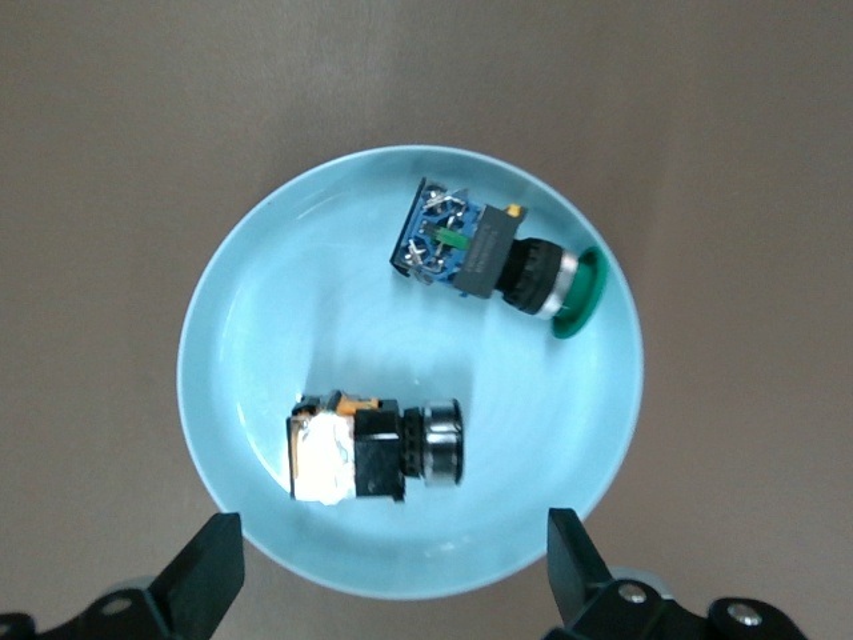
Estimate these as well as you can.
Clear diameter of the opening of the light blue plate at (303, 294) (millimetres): 178
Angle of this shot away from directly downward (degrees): 10
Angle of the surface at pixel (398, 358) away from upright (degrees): 90
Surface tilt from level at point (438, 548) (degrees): 30
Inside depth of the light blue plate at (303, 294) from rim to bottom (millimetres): 19
